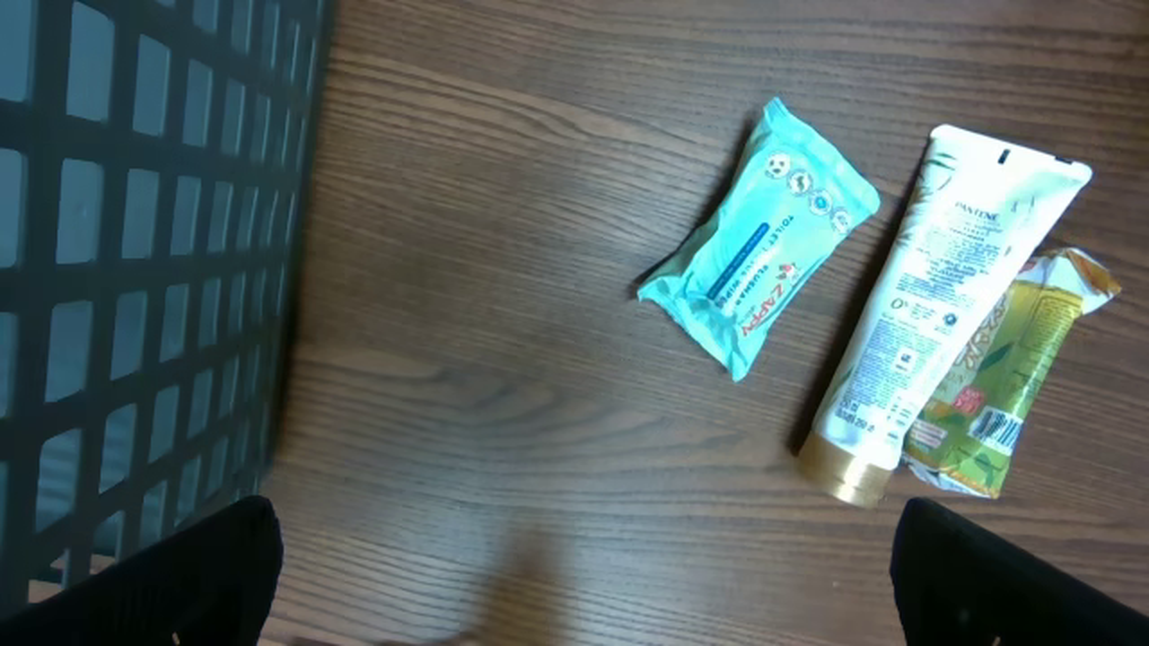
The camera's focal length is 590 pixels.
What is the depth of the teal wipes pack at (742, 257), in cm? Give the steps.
Actual span ≈ 12.3 cm
Endpoints: (686, 329), (831, 146)
Apparent span = √((831 − 686)² + (329 − 146)²) = 233 px
Depth = focal length × actual span ÷ apparent span = 590 × 12.3 ÷ 233 = 31.1 cm
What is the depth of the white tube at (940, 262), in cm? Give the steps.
Actual span ≈ 21.0 cm
Endpoints: (804, 471), (1017, 145)
Apparent span = √((1017 − 804)² + (471 − 145)²) = 389 px
Depth = focal length × actual span ÷ apparent span = 590 × 21.0 ÷ 389 = 31.9 cm
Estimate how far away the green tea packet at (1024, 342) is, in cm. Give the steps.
Actual span ≈ 14.0 cm
Endpoints: (939, 487), (1079, 251)
Apparent span = √((1079 − 939)² + (487 − 251)²) = 274 px
Depth = focal length × actual span ÷ apparent span = 590 × 14.0 ÷ 274 = 30.1 cm
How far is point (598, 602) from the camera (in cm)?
37.3
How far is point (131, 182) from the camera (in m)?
0.166
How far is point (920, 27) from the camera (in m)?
0.320
